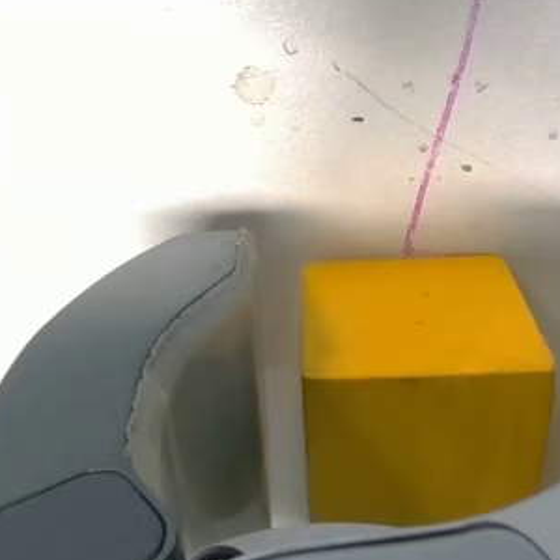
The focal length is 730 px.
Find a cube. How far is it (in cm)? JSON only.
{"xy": [422, 387], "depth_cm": 11.4}
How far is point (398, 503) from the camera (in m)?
0.122
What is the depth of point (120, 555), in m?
0.067
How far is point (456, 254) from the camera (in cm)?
14.8
